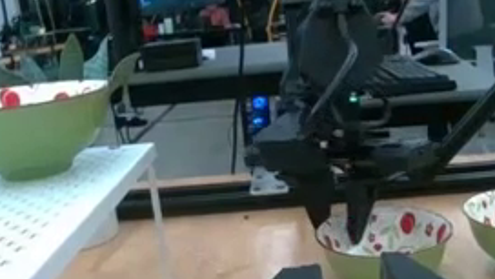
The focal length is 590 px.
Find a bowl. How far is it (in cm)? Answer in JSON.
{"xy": [410, 230], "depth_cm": 56.8}
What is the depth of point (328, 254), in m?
0.534
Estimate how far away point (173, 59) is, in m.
1.248
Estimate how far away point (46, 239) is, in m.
0.279
